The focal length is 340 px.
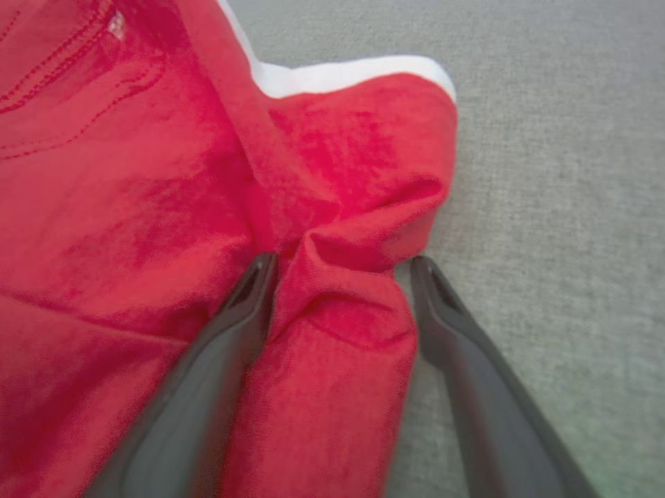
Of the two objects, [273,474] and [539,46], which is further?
[539,46]

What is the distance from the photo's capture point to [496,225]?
0.099 m

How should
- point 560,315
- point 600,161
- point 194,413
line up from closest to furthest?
point 194,413
point 560,315
point 600,161

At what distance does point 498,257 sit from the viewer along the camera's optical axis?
9.4cm

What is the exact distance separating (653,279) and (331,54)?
16.4 centimetres

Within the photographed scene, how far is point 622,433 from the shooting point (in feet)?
0.224

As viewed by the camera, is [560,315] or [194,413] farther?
[560,315]

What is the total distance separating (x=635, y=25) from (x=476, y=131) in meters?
0.111

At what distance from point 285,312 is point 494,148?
9.0cm

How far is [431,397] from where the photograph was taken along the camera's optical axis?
8.0 centimetres

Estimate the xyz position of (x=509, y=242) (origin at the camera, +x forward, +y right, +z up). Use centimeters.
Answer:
(9.5, 5.1, 0.2)

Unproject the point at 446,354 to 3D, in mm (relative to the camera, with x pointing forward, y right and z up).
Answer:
(74, 25, -23)

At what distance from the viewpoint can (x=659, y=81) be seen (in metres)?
0.119

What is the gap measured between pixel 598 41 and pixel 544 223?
112 mm

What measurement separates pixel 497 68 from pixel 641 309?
0.111 meters

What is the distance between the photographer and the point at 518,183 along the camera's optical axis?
10.5 cm

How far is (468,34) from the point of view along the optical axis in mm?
161

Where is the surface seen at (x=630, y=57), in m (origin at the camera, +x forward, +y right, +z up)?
(0.130, 0.124, 0.080)

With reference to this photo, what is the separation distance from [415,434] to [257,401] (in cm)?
3.7

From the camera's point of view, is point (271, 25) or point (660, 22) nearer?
point (660, 22)

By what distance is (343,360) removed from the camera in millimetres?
80

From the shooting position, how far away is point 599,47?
0.137 m

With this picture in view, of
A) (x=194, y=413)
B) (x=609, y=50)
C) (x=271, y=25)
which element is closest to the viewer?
(x=194, y=413)
